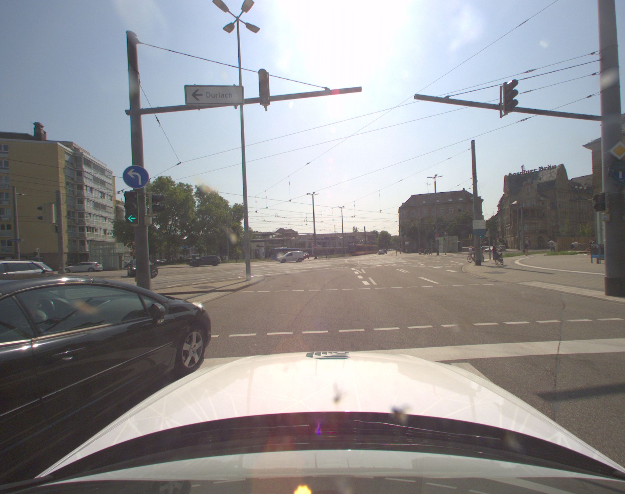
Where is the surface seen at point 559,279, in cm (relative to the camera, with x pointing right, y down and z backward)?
(1091, 142, -1120)

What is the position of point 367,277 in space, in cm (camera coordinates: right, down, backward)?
(326, 176, -1538)

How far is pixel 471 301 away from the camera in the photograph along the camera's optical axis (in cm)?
763

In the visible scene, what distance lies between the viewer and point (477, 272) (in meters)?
16.7

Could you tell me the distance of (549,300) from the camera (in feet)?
24.6

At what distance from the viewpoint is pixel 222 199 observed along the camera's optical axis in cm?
8090

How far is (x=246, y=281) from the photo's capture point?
555 inches

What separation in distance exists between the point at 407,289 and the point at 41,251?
6394cm

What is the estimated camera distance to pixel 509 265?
18.7 metres

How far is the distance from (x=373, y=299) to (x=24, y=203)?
6609 centimetres

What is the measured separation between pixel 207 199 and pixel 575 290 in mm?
70516

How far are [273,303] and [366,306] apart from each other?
2877 millimetres

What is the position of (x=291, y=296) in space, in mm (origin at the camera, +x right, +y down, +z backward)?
(-746, 1745, -9439)

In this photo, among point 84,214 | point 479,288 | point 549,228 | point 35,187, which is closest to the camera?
point 479,288

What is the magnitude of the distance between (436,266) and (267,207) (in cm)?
1555

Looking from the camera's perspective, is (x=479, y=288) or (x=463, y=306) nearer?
(x=463, y=306)

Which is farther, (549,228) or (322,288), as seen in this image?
(549,228)

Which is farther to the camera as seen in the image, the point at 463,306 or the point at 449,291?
the point at 449,291

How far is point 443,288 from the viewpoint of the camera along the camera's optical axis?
1047cm

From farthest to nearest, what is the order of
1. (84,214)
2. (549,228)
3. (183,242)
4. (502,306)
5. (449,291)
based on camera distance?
(549,228)
(183,242)
(84,214)
(449,291)
(502,306)

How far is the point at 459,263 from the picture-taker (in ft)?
82.7

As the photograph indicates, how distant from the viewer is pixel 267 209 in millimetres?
23611

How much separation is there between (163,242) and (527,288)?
64411 millimetres
